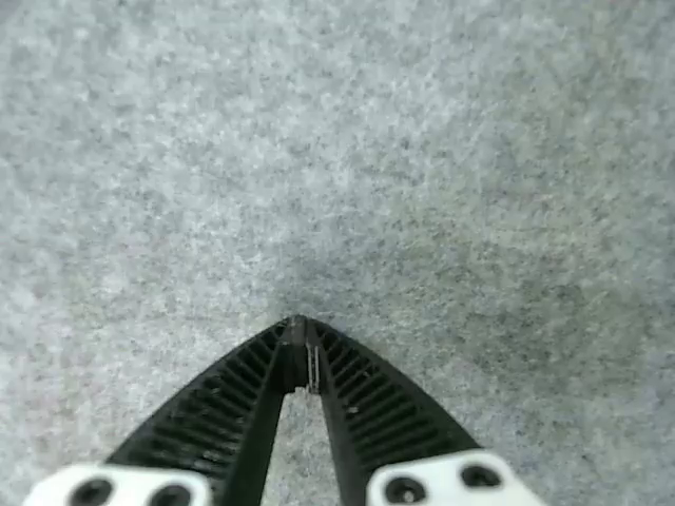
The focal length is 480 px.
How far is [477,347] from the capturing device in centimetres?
12.4

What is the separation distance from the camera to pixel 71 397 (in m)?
0.13

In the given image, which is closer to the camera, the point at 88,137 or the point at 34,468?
the point at 88,137

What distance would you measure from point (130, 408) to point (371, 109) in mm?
99

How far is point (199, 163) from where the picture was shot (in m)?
0.11

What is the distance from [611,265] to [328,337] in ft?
0.23

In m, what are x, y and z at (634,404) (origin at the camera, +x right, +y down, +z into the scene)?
(0.082, 0.041, 0.128)

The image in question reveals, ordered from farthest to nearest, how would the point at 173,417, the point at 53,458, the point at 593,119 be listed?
the point at 53,458
the point at 593,119
the point at 173,417

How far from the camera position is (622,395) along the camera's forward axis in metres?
0.13

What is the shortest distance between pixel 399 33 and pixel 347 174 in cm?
3.3

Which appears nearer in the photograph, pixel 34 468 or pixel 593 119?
pixel 593 119

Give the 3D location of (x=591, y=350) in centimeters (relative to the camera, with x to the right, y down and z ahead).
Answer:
(6.8, 2.6, 12.4)

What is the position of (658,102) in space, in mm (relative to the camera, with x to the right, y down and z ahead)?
(76, -33, 109)

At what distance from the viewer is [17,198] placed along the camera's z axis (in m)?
0.12

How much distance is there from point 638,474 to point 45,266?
6.61 inches

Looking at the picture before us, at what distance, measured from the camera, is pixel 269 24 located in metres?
0.11

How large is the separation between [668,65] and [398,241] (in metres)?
0.07

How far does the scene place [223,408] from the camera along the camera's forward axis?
9.3 cm

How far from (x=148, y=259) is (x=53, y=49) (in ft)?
0.17

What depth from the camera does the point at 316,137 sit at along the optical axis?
0.11 metres

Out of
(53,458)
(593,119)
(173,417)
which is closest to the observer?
(173,417)

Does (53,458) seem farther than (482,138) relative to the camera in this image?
Yes

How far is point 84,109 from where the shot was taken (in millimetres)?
110
